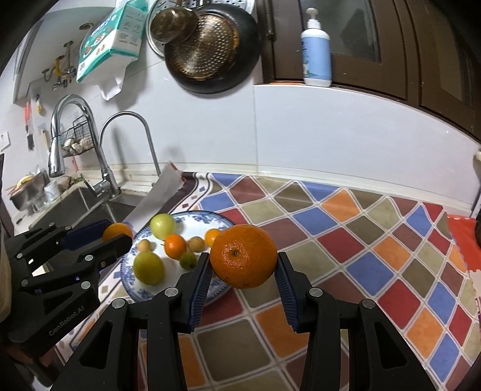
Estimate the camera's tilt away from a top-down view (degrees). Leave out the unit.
59
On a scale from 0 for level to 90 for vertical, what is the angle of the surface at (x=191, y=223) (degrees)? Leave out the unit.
10
